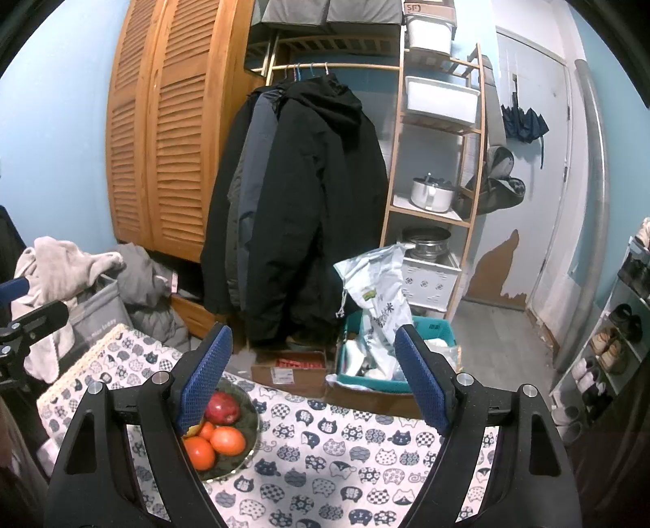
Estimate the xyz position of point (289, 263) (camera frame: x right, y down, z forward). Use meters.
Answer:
(-0.062, 0.002, 0.626)

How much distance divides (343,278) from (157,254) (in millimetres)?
923

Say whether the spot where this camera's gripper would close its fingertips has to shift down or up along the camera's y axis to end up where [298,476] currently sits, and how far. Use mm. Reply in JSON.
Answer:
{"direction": "down", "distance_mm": 330}

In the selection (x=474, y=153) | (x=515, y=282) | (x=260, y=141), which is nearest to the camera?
(x=260, y=141)

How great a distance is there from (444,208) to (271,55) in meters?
0.864

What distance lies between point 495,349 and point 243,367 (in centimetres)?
135.2

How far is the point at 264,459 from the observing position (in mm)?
336

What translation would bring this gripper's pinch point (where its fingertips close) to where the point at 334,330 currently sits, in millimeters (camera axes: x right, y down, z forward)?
(61, 170, 617)

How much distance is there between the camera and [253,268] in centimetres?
63.3

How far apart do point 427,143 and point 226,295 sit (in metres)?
0.963

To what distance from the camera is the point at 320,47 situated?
0.751 metres

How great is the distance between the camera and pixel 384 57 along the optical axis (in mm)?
743

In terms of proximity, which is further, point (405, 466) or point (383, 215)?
point (383, 215)

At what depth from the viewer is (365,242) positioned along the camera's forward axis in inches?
29.26

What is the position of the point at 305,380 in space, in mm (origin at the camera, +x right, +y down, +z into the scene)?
(-31, 414, 816)

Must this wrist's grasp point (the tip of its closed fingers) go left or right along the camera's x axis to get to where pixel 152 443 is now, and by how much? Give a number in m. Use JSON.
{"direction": "left", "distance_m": 0.044}

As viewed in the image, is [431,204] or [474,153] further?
[474,153]

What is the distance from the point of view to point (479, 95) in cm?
54.4

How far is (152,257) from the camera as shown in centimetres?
101.1

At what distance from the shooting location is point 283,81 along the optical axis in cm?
70.9

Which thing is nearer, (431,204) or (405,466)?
(405,466)

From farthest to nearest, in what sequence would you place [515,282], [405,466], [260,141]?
1. [515,282]
2. [260,141]
3. [405,466]

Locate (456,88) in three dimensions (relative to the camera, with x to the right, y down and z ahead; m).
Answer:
(0.407, -0.496, 0.499)

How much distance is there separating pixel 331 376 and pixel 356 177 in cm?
60.1

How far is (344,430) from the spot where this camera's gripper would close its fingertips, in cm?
41.2

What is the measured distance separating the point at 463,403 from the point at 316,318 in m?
0.703

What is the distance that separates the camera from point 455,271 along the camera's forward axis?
0.716 metres
